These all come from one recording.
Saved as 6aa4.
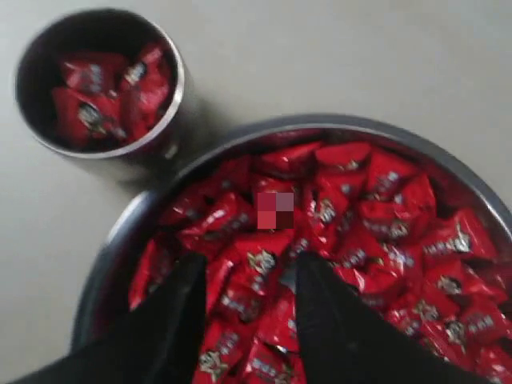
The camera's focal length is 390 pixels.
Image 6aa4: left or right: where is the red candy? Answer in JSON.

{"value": "right"}

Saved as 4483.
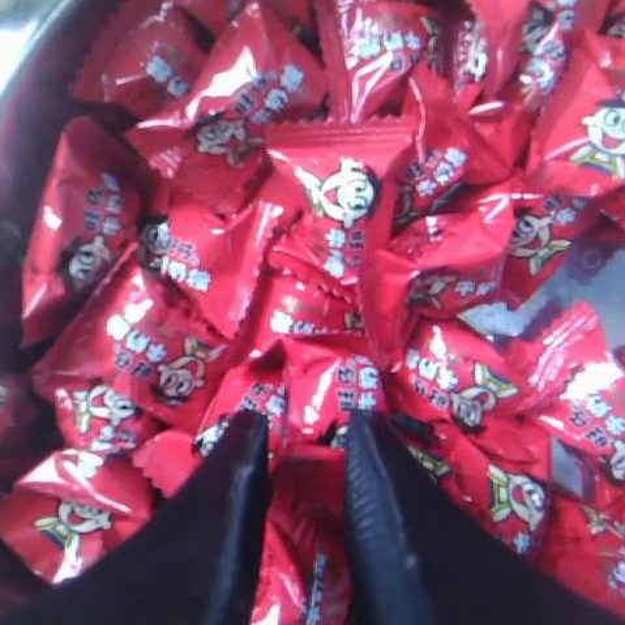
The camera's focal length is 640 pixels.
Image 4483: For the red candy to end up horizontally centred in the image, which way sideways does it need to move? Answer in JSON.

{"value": "right"}

